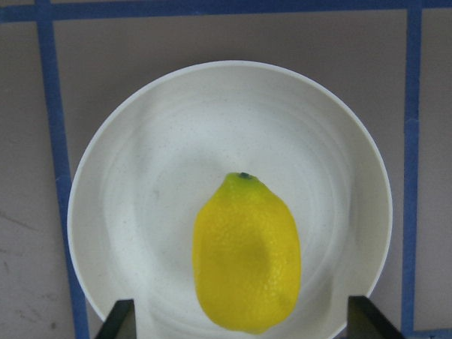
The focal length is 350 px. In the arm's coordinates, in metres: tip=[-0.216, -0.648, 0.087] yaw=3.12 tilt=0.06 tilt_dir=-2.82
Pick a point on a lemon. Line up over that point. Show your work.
Lemon: at (245, 249)
Spot straight below the gripper: (235, 291)
Error right in the picture ≈ 0.006 m
Error up in the picture ≈ 0.022 m
Picture right, in the arm's axes = (cos(yaw), sin(yaw)) = (cos(3.12), sin(3.12)) = (-1.000, 0.022)
Picture up, in the arm's axes = (-sin(yaw), cos(yaw)) = (-0.022, -1.000)
Move = error right · picture right + error up · picture up = 0.006 · (-1.000, 0.022) + 0.022 · (-0.022, -1.000) = (-0.006, -0.022) m
Target = tip + move = (-0.216, -0.648) + (-0.006, -0.022) = (-0.222, -0.670) m
Length of the move = √((-0.006)² + (-0.022)²) = 0.023 m
Lined up before moving (within 0.02 m)? 0.023 ≥ 0.02, so no
